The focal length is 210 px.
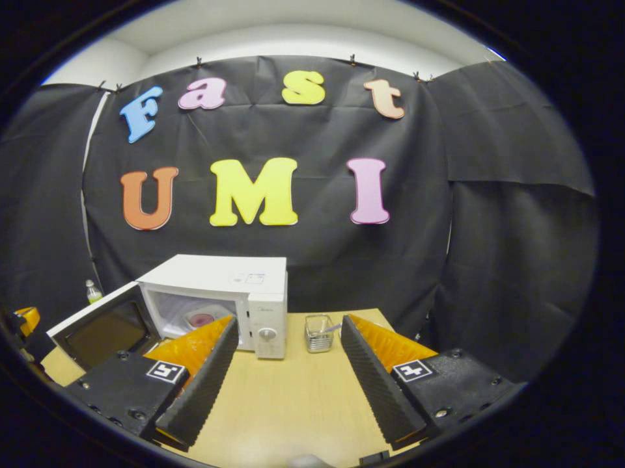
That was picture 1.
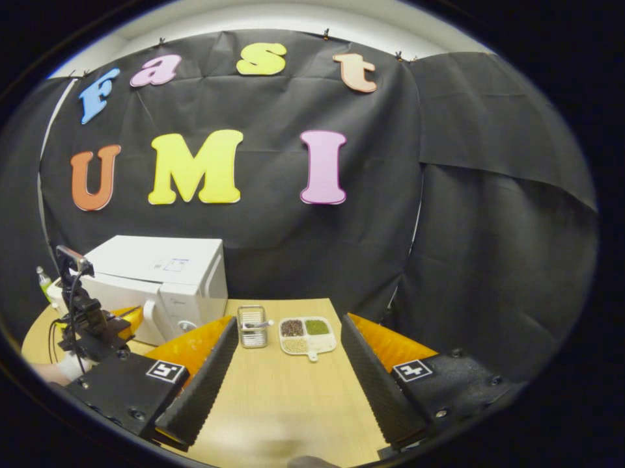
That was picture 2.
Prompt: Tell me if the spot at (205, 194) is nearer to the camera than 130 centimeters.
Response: yes

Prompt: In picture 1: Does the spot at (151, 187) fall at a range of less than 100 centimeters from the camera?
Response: yes

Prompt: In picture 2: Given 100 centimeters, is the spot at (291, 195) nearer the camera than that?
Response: yes

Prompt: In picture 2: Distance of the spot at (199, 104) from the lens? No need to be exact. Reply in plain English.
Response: The depth of the spot at (199, 104) is 52 centimeters.

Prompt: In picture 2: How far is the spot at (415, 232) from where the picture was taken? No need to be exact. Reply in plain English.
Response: From where the picture was taken, the spot at (415, 232) is about 88 centimeters away.

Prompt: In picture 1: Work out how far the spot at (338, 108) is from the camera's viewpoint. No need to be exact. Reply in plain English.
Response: The camera sees the spot at (338, 108) at a depth of 75 centimeters.

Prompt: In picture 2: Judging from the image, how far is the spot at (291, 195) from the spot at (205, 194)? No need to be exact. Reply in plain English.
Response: Straight-line distance, the spot at (291, 195) to the spot at (205, 194): 30 centimeters.

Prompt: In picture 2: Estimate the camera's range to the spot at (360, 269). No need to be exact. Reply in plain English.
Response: Judging by eye, the spot at (360, 269) is 87 centimeters from the camera.

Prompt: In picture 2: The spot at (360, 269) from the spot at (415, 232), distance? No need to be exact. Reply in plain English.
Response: Between the spot at (360, 269) and the spot at (415, 232), the distance is 33 centimeters.

